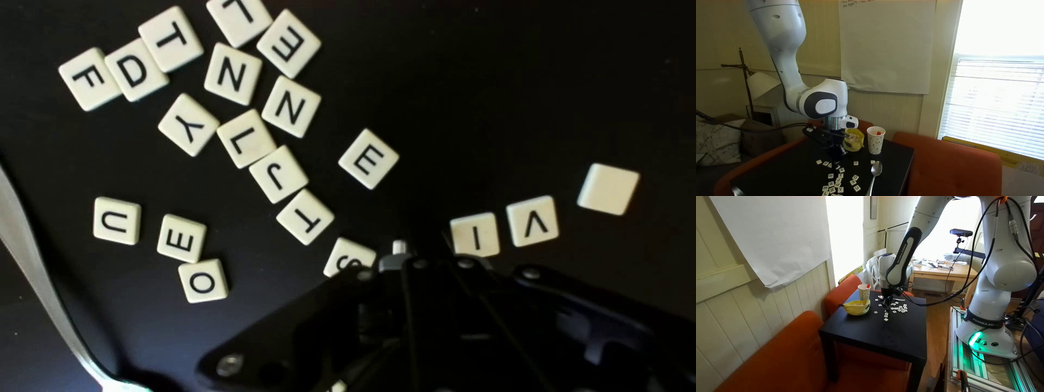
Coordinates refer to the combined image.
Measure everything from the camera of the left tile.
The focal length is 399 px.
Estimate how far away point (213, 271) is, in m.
0.182
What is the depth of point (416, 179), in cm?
16.9
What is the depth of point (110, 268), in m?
0.185
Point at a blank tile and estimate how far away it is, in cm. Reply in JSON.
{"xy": [608, 189], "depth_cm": 16.7}
